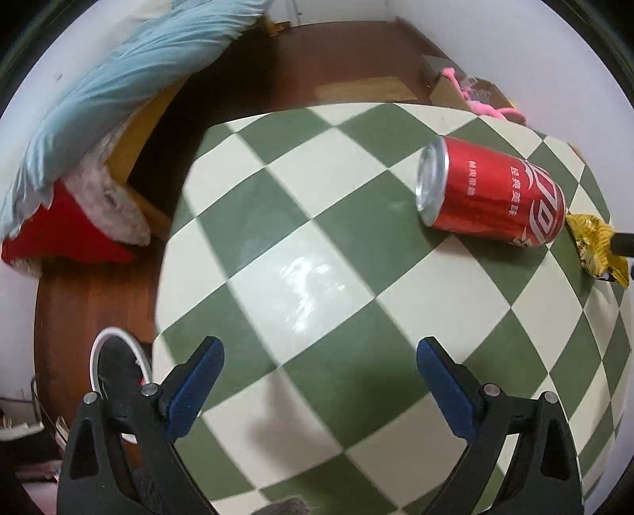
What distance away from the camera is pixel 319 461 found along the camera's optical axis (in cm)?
12.7

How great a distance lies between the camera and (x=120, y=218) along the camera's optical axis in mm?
416

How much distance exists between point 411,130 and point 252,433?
0.969ft

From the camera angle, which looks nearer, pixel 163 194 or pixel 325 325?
pixel 325 325

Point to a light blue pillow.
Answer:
(119, 87)

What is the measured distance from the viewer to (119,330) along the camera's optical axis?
1.104ft

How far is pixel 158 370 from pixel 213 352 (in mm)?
116

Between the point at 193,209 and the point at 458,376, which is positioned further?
the point at 193,209

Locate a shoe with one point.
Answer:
[115,365]

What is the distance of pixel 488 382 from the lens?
12.9 cm

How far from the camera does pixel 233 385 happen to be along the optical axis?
0.15 metres

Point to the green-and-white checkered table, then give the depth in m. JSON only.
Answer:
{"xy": [317, 246], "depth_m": 0.174}

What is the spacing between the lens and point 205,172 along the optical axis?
212mm

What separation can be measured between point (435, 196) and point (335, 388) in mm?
135

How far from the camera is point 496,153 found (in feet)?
0.37

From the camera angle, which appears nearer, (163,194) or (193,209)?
(193,209)

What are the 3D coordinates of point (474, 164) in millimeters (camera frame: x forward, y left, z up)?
(110, -91, 60)

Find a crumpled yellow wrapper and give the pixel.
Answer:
(598, 248)

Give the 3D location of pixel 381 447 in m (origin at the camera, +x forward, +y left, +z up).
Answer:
(0.126, -0.042, -0.121)

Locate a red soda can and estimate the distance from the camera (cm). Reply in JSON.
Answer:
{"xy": [491, 194], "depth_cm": 11.1}

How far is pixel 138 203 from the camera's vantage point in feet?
1.51

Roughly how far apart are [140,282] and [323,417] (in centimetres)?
82.8
